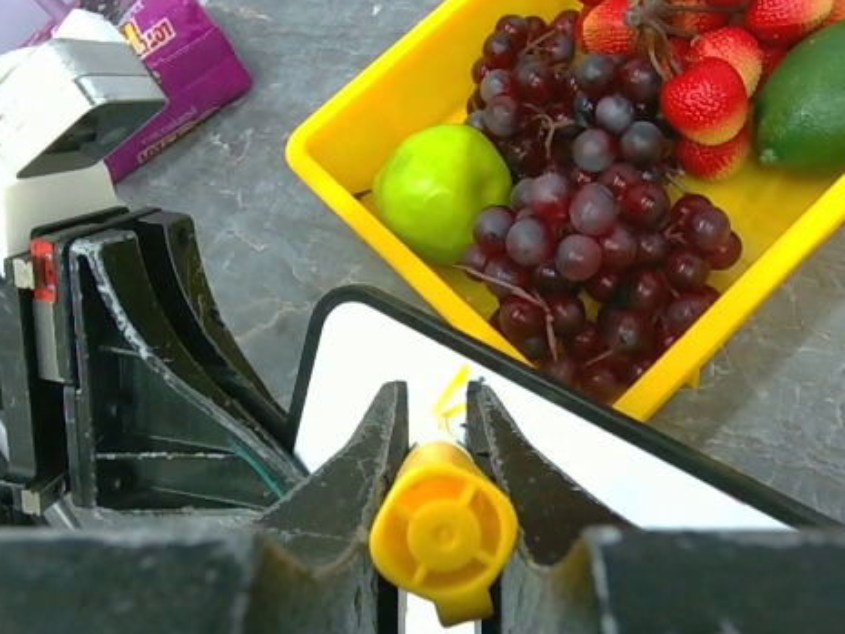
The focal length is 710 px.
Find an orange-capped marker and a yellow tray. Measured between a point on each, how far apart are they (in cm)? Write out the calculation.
Orange-capped marker: at (442, 542), depth ≈ 7.6 cm
Yellow tray: at (418, 88), depth ≈ 41.9 cm
Difference across the image ≈ 16.0 cm
Depth difference = 41.9 - 7.6 = 34.3 cm
Distance = sqrt(difference across the image^2 + depth difference^2) = sqrt(16.0^2 + 34.3^2) = 37.8 cm
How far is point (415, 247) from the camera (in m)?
0.367
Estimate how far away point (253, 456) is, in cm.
25.1
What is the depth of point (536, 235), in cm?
31.5
